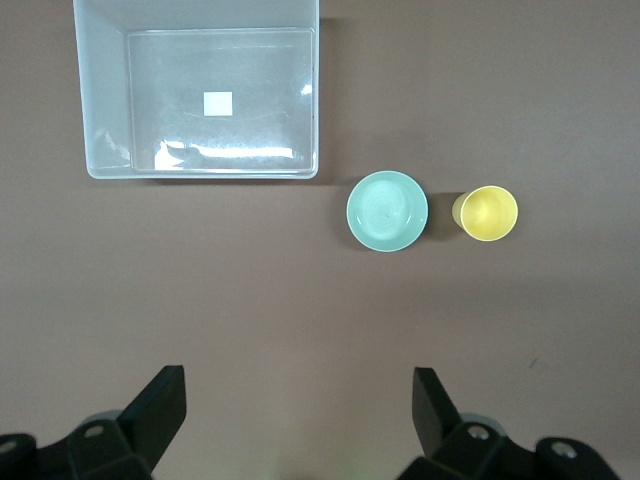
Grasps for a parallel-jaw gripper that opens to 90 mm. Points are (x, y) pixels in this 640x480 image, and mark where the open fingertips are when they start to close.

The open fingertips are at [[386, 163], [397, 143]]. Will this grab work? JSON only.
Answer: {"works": false, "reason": "misses"}

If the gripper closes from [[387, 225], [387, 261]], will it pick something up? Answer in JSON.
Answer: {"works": true}

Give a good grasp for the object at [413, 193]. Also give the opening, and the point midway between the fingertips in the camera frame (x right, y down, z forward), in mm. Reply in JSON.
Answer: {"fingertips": [[395, 189], [406, 169]], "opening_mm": 34, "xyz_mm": [119, -99, 596]}

